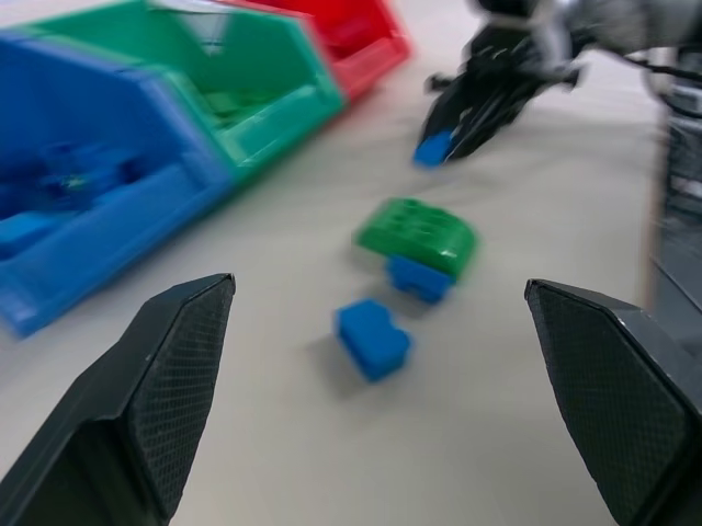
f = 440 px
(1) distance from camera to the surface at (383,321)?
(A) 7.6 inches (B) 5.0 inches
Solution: A
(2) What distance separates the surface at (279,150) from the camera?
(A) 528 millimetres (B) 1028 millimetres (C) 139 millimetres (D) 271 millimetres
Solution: D
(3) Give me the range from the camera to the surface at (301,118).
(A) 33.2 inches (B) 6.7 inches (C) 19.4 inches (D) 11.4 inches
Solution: D
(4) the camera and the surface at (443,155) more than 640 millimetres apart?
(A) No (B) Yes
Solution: A
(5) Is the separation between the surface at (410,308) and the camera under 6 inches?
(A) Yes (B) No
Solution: B
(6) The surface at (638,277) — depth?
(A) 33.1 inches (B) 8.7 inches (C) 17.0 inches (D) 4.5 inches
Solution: B
